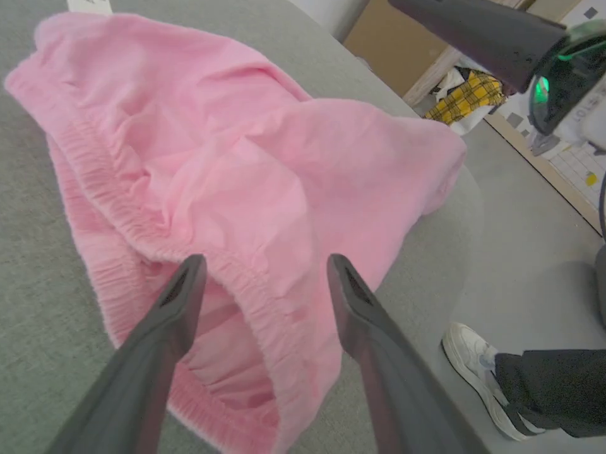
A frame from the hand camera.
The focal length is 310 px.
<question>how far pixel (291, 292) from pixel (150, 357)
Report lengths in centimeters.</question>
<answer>8.1cm</answer>
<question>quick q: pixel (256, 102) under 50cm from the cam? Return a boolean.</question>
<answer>True</answer>
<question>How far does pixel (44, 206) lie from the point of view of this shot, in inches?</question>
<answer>5.3in</answer>
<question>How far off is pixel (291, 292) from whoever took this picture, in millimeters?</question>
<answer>141mm</answer>
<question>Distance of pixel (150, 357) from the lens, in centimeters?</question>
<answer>6.5cm</answer>
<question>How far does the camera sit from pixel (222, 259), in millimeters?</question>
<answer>132mm</answer>
